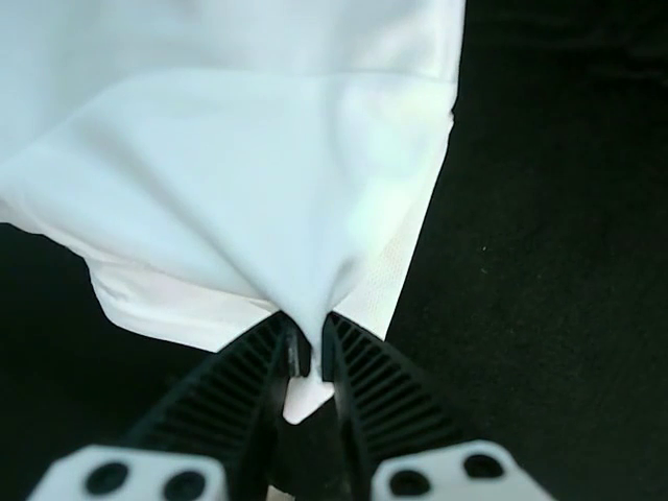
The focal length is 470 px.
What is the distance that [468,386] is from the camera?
0.656 ft

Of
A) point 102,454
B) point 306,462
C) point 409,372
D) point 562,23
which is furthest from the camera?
point 306,462

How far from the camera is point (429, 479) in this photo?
7.3cm

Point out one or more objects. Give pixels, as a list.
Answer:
- white shirt (240, 179)

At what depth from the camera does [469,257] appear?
0.586 feet

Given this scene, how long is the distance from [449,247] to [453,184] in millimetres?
24

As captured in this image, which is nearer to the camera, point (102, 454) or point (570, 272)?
point (102, 454)

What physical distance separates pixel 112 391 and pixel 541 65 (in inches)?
8.24

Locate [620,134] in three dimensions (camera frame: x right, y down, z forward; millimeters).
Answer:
(94, -40, 161)

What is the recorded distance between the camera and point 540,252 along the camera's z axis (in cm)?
17.7

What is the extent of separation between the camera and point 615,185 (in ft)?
0.55

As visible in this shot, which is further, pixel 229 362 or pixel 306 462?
pixel 306 462

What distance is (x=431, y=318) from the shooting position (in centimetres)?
18.8

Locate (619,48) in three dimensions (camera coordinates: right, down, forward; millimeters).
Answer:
(89, -65, 151)

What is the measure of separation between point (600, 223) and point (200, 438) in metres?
0.15

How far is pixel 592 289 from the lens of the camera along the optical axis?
0.18 meters

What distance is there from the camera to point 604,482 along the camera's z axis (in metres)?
0.22

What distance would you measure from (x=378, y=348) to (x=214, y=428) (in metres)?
0.04
